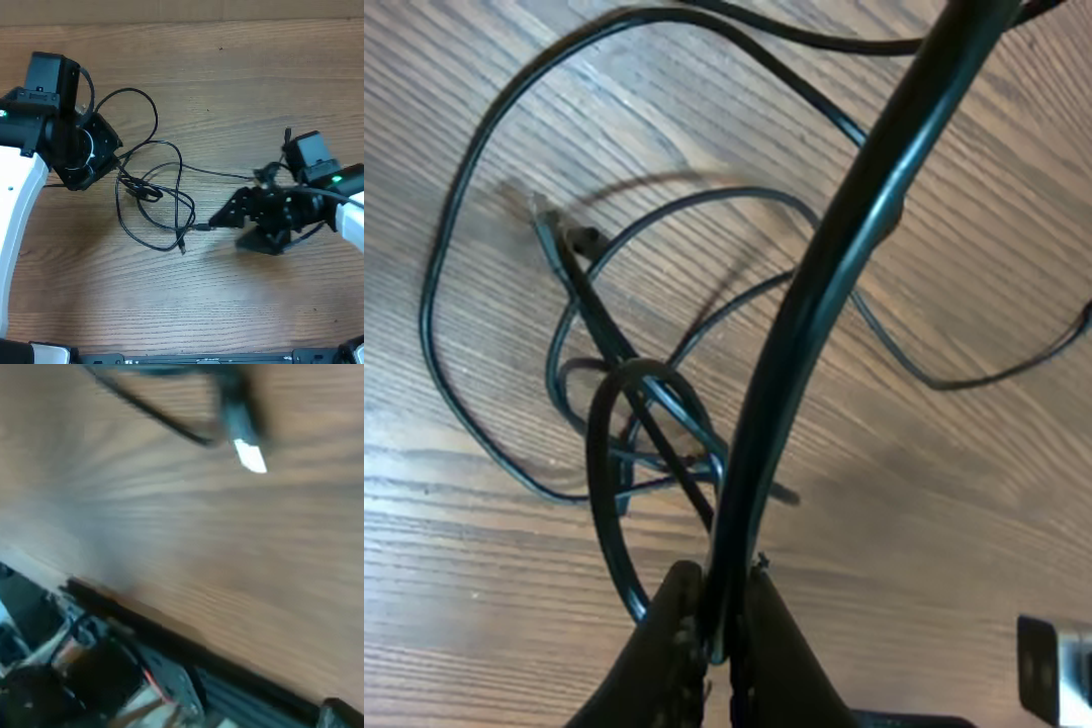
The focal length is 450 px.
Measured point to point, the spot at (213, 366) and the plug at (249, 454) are 4.4 centimetres apart.
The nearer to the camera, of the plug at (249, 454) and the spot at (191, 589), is the plug at (249, 454).
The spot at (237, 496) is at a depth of 24.8 centimetres.
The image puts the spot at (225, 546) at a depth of 28.2 centimetres.
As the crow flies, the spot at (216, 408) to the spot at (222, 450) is 2.3 centimetres.
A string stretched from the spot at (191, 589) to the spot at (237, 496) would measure 11.7 centimetres.
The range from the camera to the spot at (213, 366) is 21.0 centimetres.
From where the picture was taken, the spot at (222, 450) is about 23.8 centimetres away.
